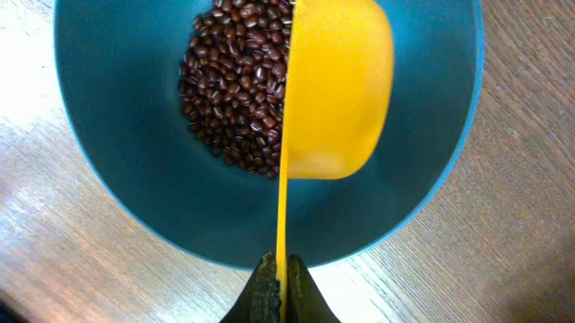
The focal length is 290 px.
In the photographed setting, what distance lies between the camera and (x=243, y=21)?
0.535 feet

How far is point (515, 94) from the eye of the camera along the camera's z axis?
0.624ft

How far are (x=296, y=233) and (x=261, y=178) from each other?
48 mm

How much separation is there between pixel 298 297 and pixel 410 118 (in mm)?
106

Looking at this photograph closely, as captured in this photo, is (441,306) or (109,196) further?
(109,196)

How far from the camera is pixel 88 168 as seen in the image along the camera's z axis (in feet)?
0.850

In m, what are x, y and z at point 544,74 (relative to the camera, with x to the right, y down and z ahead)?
(0.166, -0.056, 0.184)

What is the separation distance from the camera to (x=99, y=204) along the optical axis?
0.880 feet

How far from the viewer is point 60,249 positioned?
293 mm

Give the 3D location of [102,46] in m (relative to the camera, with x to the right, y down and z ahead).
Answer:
(-0.087, -0.055, 0.138)

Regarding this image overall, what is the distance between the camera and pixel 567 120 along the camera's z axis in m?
0.190

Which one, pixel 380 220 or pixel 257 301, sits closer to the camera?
pixel 257 301

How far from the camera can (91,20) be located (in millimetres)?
129

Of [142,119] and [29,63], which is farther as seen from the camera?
[29,63]

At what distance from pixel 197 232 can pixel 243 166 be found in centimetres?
5.4

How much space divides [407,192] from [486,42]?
5.18 inches

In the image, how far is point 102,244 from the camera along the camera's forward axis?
0.924ft

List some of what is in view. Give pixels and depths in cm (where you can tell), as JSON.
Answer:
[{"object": "beans", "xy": [235, 90], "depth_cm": 17.1}, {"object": "blue bowl", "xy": [118, 179], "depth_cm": 14.2}, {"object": "yellow scoop", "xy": [337, 90]}]
